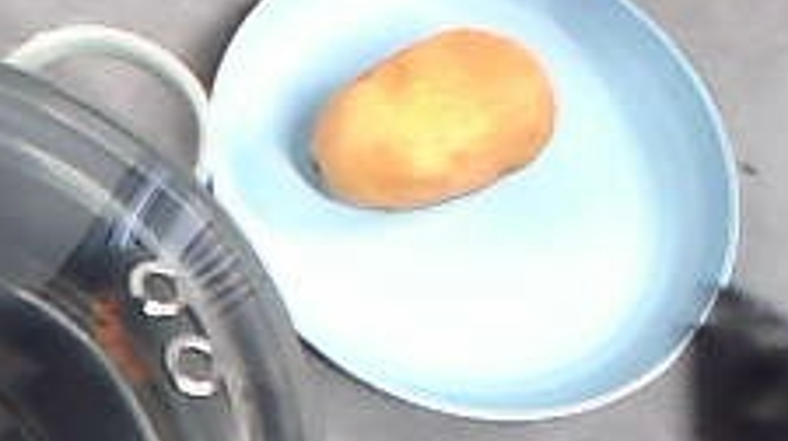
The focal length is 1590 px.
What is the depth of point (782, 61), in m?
0.663
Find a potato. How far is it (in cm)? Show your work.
Location: (460, 106)
Endpoints: (324, 177), (540, 69)
Span in pixels = √((540 − 324)² + (177 − 69)²) = 241 px
Real span ≈ 8.9 cm
Depth = focal length × real span ÷ span in pixels = 1590 × 8.9 ÷ 241 = 58.7 cm
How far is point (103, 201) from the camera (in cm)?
44.2
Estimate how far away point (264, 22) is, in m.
0.620
